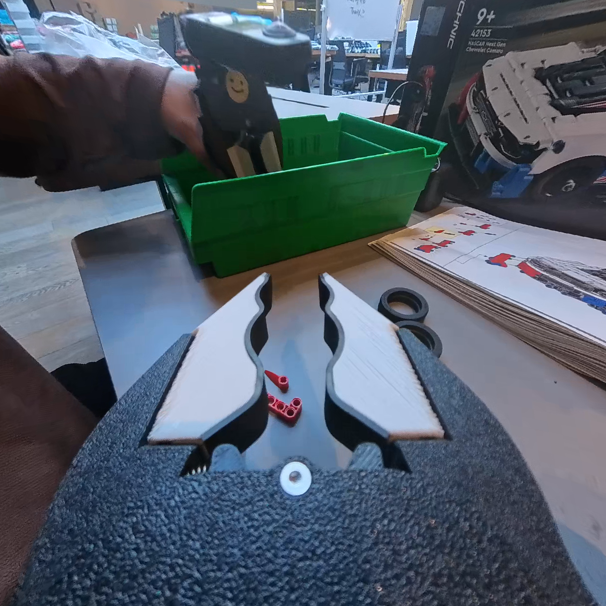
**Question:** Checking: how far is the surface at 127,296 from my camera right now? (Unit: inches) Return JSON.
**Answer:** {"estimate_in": 10.6}

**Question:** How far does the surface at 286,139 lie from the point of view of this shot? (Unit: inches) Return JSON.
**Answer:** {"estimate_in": 16.2}

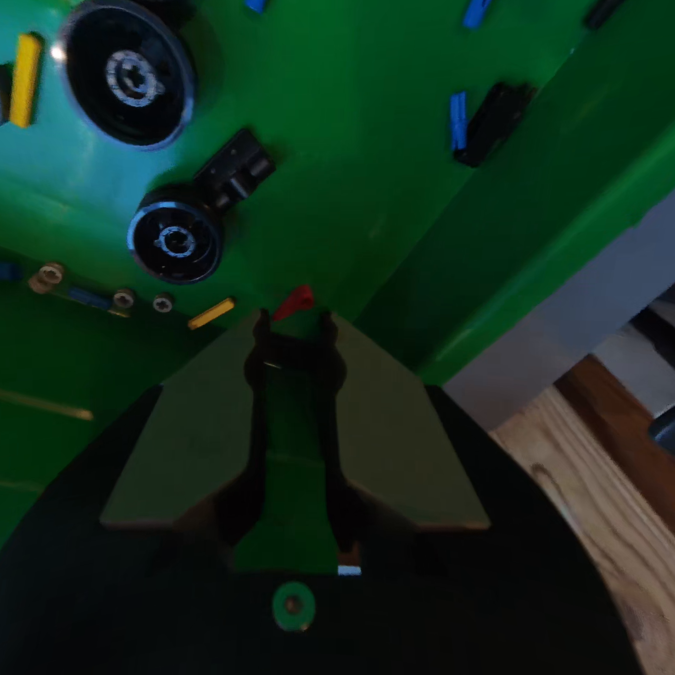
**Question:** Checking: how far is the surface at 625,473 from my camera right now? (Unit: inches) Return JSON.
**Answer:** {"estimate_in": 20.4}

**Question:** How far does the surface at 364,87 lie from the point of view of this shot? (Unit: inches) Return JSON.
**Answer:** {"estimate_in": 4.6}

